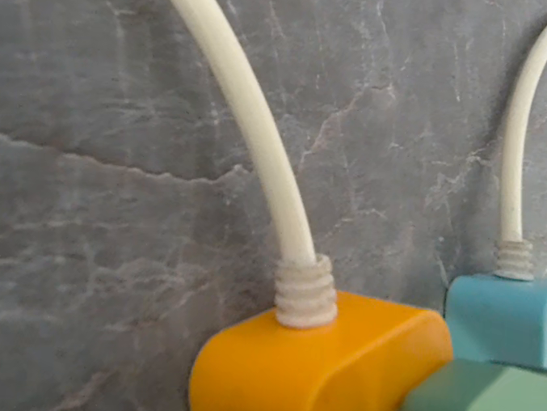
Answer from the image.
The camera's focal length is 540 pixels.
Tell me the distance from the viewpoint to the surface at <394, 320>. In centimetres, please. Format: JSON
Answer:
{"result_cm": 11.3}
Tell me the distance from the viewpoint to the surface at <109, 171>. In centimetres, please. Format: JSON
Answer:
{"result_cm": 10.1}
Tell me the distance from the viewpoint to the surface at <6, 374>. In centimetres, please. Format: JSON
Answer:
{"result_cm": 9.1}
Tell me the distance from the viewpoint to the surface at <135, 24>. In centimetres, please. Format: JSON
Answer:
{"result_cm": 10.3}
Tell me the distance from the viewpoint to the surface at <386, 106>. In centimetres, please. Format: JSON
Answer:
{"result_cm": 15.7}
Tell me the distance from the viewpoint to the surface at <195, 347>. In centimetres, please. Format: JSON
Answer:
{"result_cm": 11.5}
